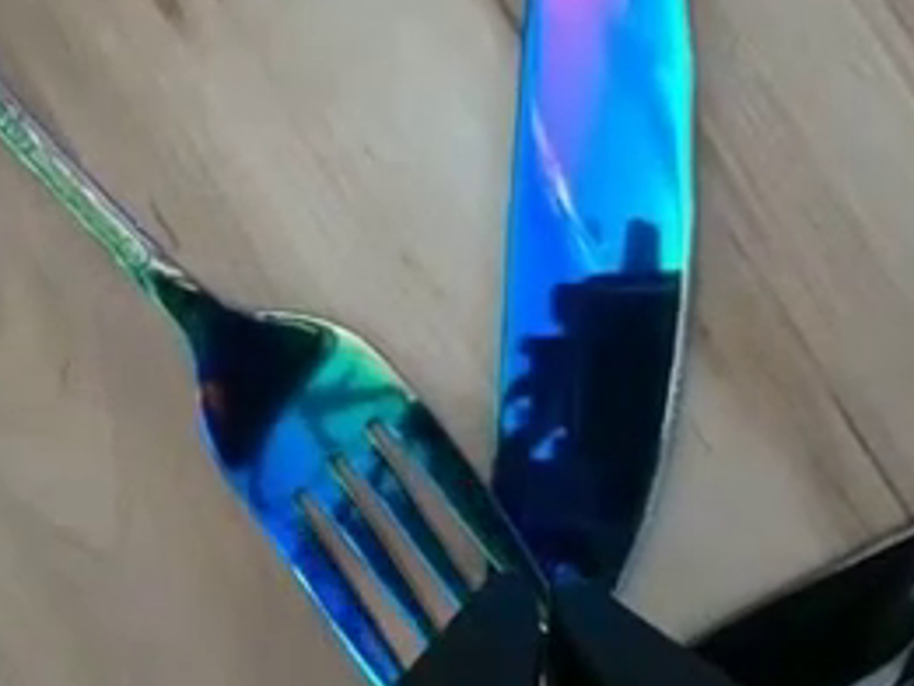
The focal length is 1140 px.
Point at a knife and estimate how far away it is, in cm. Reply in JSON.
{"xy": [604, 120], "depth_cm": 12.6}
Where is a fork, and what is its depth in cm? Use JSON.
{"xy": [323, 432], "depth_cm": 13.3}
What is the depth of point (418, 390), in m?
0.132
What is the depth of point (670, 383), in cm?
12.6
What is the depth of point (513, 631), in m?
0.090
